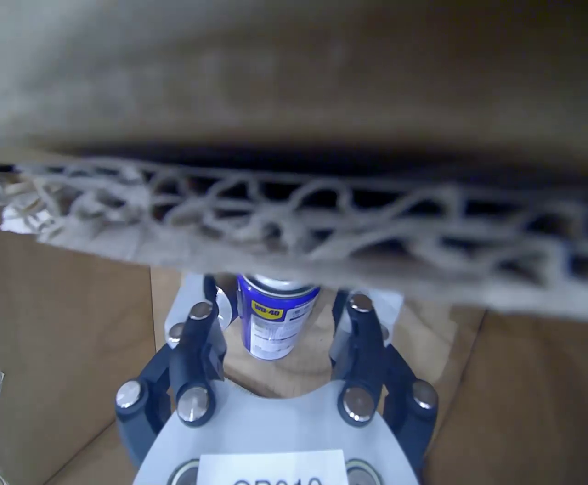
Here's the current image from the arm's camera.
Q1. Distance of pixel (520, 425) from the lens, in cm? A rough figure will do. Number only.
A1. 11

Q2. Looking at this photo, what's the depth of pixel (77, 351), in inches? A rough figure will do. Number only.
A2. 7

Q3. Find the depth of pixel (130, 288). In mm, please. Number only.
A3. 206

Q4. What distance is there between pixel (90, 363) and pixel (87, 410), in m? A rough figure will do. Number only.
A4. 0.04

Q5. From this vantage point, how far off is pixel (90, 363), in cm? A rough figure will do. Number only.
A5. 18

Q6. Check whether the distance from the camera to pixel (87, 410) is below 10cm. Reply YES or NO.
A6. NO

